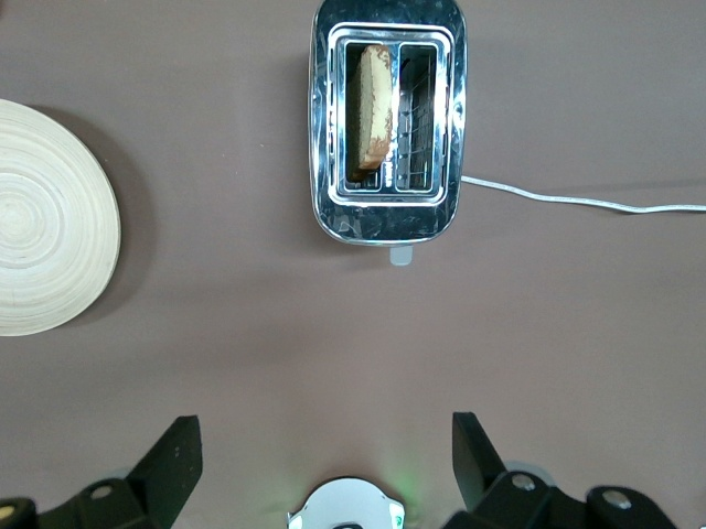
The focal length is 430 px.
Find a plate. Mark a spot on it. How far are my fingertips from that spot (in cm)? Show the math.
Where the fingertips would meet: pixel (327, 421), depth ~ 16.4 cm
Plate: pixel (60, 217), depth ~ 55.8 cm
Ahead = object depth - fingertip depth = 55.8 - 16.4 = 39.4 cm
Right of the fingertips ~ -37.9 cm
Down from the fingertips ~ -12.4 cm
Total distance = sqrt(ahead**2 + right**2 + down**2) = sqrt(39.4**2 + (-37.9)**2 + (-12.4)**2) = 56.1 cm
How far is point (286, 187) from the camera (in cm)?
59.3
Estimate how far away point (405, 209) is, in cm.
43.0
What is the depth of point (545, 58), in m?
0.587
